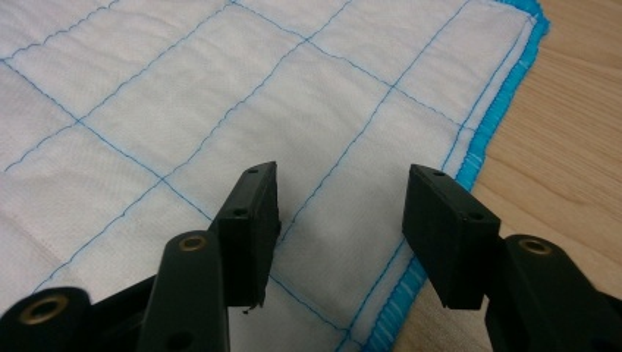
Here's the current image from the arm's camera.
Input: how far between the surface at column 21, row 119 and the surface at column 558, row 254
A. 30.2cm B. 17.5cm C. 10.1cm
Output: B
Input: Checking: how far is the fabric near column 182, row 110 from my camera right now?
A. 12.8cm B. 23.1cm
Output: A
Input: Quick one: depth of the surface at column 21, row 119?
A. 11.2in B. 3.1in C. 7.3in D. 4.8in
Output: D
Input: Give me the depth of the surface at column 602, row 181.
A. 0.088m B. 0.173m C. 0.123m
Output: C
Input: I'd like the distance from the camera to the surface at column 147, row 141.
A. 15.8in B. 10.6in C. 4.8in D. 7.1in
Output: C
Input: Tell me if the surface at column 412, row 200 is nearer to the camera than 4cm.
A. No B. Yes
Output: A
